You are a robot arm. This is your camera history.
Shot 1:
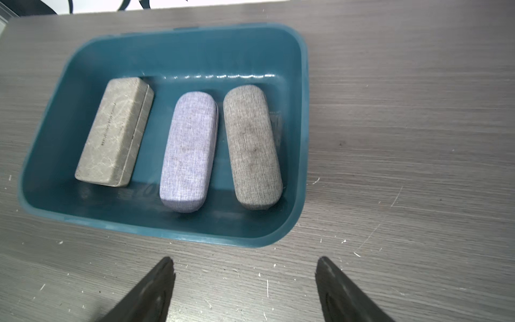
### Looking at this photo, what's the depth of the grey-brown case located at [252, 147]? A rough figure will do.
About 21 centimetres

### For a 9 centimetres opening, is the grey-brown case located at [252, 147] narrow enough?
Yep

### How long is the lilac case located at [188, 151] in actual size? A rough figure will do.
About 15 centimetres

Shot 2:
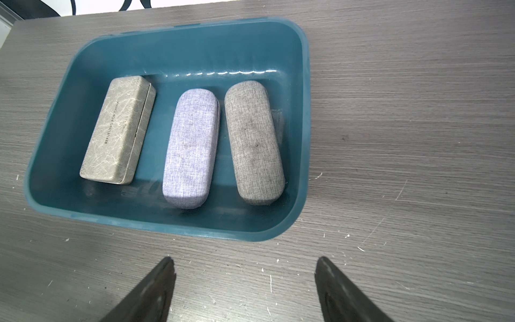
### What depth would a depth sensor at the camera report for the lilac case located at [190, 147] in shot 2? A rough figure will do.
About 23 centimetres

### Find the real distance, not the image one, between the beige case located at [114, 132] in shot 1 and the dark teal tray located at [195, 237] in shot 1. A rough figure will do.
About 19 centimetres

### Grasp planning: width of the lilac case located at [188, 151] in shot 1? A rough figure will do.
About 6 centimetres

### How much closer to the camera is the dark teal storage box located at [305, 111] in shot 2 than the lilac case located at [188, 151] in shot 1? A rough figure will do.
5 centimetres

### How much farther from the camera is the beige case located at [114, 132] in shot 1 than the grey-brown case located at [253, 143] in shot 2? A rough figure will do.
4 centimetres

